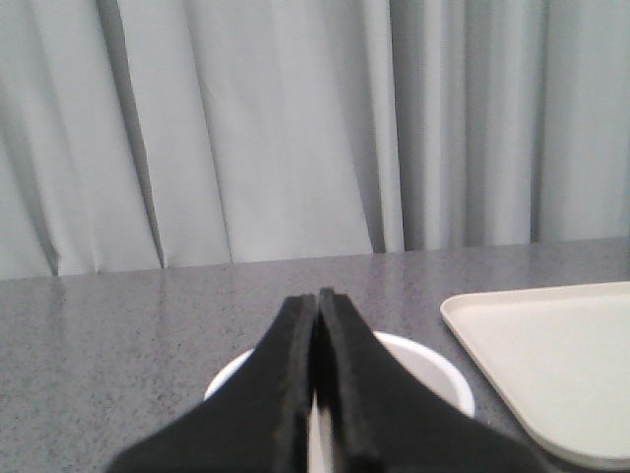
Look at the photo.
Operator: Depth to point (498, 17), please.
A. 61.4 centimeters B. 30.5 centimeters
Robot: A.
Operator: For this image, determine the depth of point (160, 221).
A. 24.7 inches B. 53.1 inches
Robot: A.
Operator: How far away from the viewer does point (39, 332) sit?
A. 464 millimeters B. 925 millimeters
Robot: A.
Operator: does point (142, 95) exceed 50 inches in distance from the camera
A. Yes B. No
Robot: B.
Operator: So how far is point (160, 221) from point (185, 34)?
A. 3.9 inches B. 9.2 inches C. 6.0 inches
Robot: B.
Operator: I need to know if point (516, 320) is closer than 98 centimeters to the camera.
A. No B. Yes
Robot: B.
